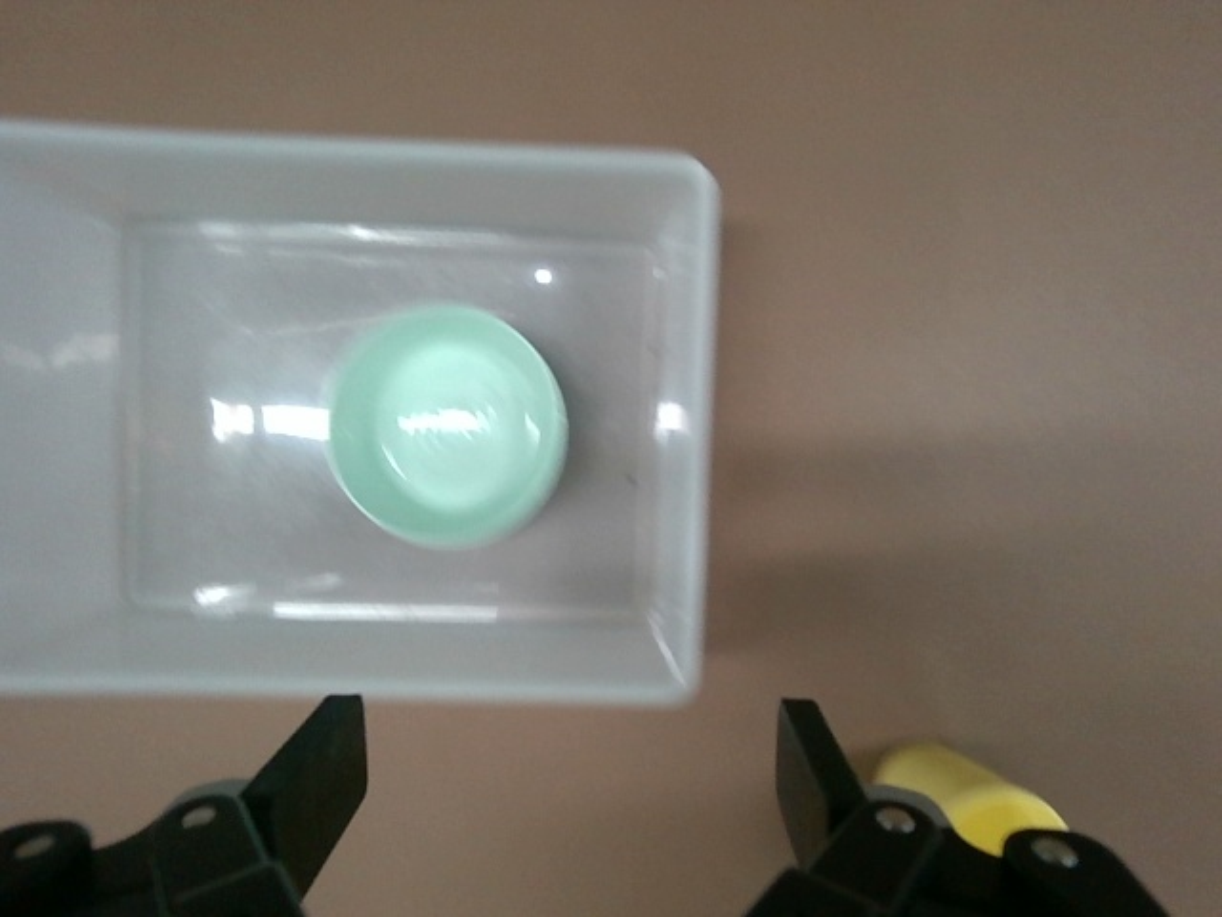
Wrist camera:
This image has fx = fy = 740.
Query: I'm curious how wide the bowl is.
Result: 0.126 meters
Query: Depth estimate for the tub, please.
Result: 0.344 meters
